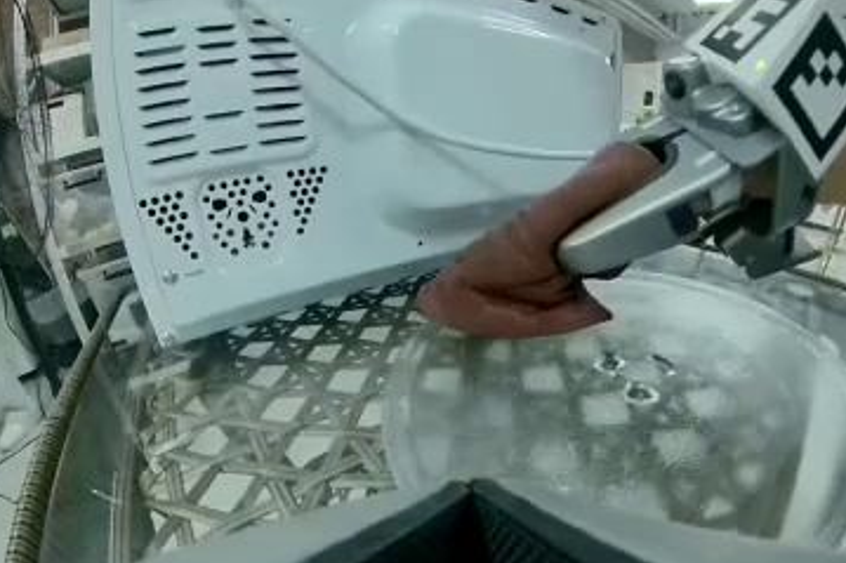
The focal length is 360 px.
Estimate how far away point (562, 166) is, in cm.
30.2
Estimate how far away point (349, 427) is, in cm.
17.4
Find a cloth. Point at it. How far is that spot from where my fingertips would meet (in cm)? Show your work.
Where the fingertips would meet: pixel (495, 478), depth ≈ 11.0 cm
Cloth: pixel (507, 283), depth ≈ 19.7 cm
Ahead = object depth - fingertip depth = 19.7 - 11.0 = 8.7 cm
Right of the fingertips ≈ 1.3 cm
Down from the fingertips ≈ -7.1 cm
Distance = √(ahead² + right² + down²) = √(8.7² + 1.3² + (-7.1)²) = 11.3 cm
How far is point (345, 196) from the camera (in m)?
0.225
